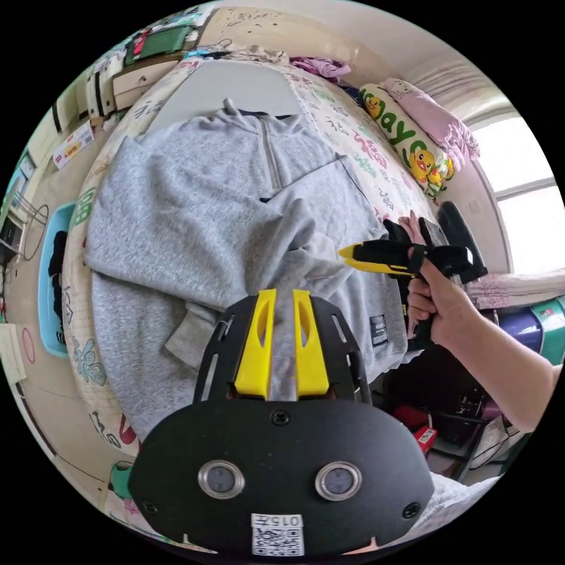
Operator: Check whether the distance from the camera to the printed cover near 376,159 is below 400 millimeters.
Robot: no
Operator: Tell me the distance between the camera and the spot at pixel 414,182.
Robot: 761 millimeters
Operator: What's the distance from my viewpoint to the spot at pixel 304,174?
Robot: 328 millimeters
Operator: Now determine: the spot at pixel 256,382 or the spot at pixel 222,169, which is farther from the camera?
Robot: the spot at pixel 222,169
